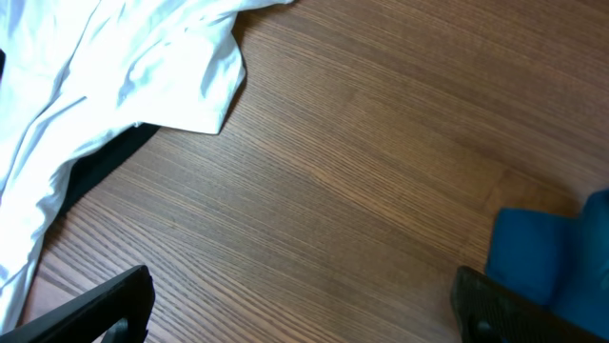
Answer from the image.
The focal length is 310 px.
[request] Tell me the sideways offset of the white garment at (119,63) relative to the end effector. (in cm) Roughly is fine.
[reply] left 16
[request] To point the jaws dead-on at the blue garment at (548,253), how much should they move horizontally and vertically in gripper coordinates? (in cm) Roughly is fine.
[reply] right 23, then down 12
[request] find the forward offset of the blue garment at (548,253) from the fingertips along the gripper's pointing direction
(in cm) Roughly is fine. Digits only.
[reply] 15
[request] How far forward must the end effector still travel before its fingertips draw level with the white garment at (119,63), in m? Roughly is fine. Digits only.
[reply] 0.22
